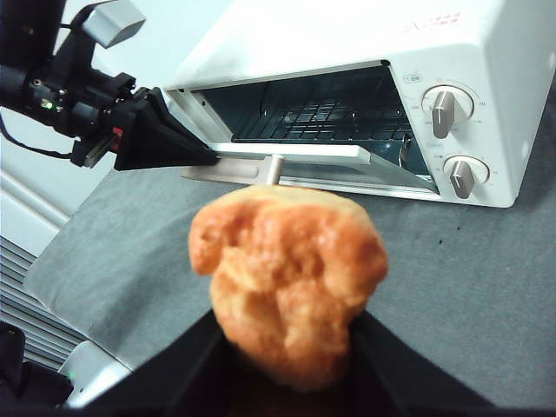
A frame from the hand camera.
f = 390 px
viewer distance to point (348,289)	8.4 cm
est. distance point (348,289) to the lumpy orange bread seen at (288,281)	1.3 cm
extra camera distance point (381,191) compared to the lumpy orange bread seen at (288,281)	35.7 cm
3D dist point (284,393) to point (381,191)	37.4 cm
depth at point (286,128)	59.9 cm
camera proximity point (313,237) vs point (191,148)	point (313,237)
